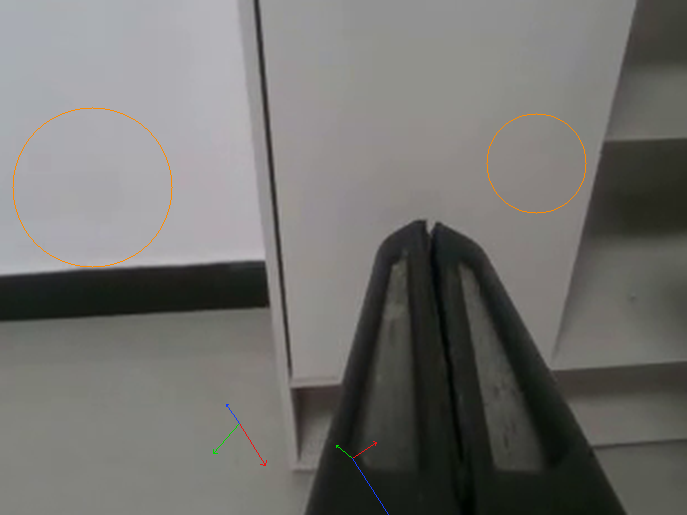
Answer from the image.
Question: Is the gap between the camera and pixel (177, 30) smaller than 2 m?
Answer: yes

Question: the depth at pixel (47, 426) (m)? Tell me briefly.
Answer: The range from the camera to pixel (47, 426) is 0.886 m.

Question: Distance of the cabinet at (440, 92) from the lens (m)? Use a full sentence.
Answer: Looking through the camera, the cabinet at (440, 92) is about 0.561 m away.

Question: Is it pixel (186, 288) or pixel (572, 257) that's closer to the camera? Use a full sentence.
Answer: Of the two, pixel (186, 288) and pixel (572, 257), the one nearest the camera is pixel (572, 257).

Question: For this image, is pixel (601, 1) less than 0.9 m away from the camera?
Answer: yes

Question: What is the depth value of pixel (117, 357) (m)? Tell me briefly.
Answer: The photo places pixel (117, 357) at a depth of 0.959 m.

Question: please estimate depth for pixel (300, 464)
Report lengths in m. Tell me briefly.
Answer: Looking through the camera, pixel (300, 464) is about 0.826 m away.

